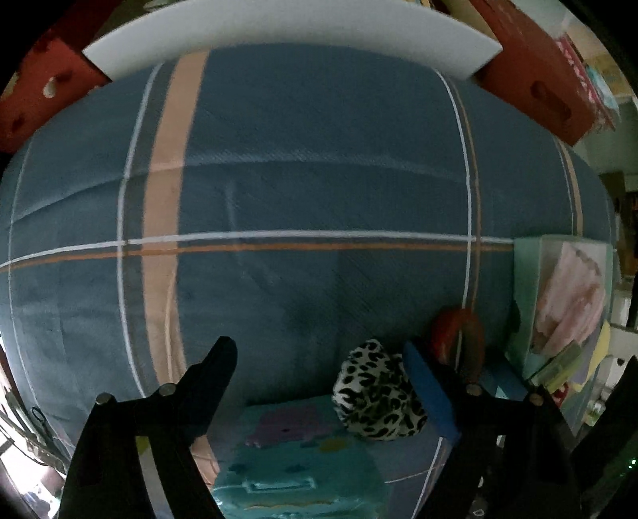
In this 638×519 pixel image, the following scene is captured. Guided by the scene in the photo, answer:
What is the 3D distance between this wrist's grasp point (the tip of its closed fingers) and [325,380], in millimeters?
32

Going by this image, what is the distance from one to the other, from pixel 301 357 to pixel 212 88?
0.608 ft

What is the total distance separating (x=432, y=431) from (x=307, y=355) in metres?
0.132

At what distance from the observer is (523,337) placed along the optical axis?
0.138 metres

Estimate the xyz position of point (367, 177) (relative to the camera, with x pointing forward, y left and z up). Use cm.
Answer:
(13.5, -2.9, 5.7)

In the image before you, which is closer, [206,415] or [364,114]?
[206,415]

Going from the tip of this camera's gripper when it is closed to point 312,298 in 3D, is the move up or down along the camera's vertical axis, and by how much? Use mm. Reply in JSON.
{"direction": "up", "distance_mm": 21}

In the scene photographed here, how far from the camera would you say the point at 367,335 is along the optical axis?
0.465ft

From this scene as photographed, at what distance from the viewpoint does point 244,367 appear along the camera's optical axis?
0.134 meters

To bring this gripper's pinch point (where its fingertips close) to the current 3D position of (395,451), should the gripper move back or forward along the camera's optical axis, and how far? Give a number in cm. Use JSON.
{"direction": "forward", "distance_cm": 2.3}

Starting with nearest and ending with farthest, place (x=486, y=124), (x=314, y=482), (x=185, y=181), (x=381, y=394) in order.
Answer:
1. (x=314, y=482)
2. (x=381, y=394)
3. (x=185, y=181)
4. (x=486, y=124)

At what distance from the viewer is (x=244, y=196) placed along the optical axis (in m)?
0.127

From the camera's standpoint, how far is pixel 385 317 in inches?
5.60

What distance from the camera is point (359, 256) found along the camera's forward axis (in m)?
0.137

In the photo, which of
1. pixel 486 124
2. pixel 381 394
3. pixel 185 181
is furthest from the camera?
pixel 486 124

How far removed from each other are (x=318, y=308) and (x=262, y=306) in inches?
1.24

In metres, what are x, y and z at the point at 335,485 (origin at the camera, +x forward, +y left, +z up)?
(0.066, -0.007, -0.079)

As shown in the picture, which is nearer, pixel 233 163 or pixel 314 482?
pixel 314 482

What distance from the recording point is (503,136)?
14.7 cm

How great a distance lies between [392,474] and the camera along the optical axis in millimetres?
156

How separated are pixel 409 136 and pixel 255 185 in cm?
10.5

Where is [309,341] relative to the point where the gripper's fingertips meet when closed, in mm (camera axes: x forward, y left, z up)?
(7, 5, -4)

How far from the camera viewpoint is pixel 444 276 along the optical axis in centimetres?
14.5

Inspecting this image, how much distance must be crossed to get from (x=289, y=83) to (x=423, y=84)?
104 millimetres

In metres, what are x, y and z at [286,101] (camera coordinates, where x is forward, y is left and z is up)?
(0.126, 0.020, 0.109)
